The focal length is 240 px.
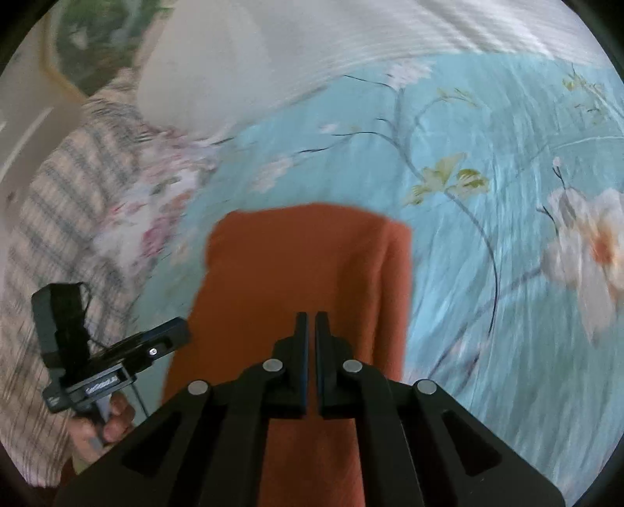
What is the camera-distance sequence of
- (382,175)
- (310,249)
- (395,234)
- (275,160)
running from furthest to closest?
(275,160)
(382,175)
(310,249)
(395,234)

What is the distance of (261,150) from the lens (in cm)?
34.7

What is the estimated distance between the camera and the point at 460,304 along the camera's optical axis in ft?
0.411

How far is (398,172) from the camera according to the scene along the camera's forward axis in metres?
0.186

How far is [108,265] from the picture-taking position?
1.499 feet

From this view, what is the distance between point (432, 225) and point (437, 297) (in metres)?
0.052

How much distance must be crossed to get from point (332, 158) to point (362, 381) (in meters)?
0.226

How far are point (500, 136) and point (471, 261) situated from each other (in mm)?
116

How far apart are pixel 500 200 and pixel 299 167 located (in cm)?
21.7

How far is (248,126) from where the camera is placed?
42.5 cm

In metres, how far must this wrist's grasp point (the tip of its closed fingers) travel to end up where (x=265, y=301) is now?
0.050

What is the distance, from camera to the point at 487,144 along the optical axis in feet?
0.465

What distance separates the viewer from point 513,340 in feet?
0.314

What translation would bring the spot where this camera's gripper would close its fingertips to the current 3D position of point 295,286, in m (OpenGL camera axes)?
(-0.014, 0.020, -0.028)

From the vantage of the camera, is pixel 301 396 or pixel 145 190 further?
pixel 145 190

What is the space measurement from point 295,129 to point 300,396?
0.335 metres

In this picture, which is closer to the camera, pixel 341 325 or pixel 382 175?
pixel 341 325

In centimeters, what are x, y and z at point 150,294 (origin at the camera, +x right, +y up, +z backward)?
(-35.2, -7.1, -42.2)

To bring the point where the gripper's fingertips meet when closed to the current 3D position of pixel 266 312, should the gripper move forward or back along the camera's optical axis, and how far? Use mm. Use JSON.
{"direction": "forward", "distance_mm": 30}

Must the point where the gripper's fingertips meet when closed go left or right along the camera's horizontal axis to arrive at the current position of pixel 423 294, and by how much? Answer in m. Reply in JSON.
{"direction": "right", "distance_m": 0.068}

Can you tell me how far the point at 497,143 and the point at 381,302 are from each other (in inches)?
6.42

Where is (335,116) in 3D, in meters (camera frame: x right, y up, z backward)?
(0.025, 0.181, -0.262)

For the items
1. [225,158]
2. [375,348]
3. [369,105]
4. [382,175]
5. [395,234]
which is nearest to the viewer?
[375,348]

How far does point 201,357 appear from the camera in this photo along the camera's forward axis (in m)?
0.174

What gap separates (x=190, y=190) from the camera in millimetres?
489

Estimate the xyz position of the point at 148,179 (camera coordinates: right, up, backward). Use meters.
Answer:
(-0.422, 0.208, -0.476)

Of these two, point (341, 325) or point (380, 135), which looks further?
point (380, 135)
